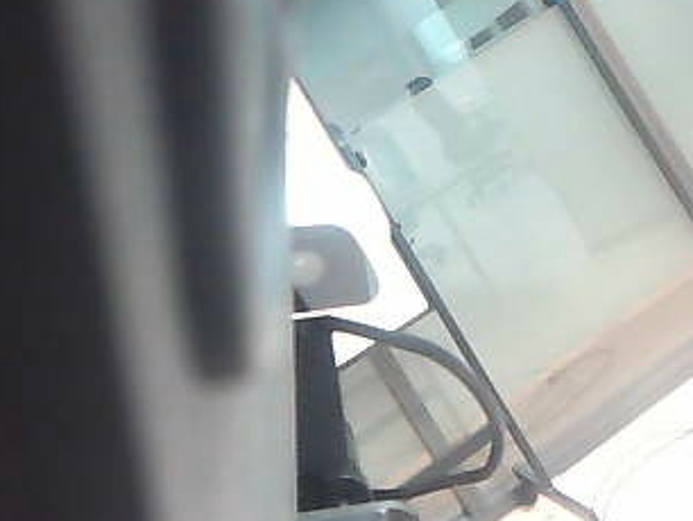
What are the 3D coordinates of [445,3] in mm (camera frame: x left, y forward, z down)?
(-324, 3338, -845)

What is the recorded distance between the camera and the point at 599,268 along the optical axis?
3312 mm

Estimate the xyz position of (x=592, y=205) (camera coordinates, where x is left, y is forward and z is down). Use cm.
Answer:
(-78.7, 331.4, -17.9)

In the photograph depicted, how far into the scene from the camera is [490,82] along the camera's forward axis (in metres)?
3.327

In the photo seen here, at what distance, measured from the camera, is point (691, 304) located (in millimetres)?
3305

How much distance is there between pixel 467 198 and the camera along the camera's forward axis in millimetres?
3324

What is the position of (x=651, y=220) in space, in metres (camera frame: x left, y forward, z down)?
(-0.973, 3.315, -0.128)

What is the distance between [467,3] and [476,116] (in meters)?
0.376

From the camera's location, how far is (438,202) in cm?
333.2

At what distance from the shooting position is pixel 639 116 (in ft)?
10.773

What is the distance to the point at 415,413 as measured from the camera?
3209mm

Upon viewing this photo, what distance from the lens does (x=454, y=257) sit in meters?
3.322

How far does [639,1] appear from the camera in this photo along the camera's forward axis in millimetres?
3334
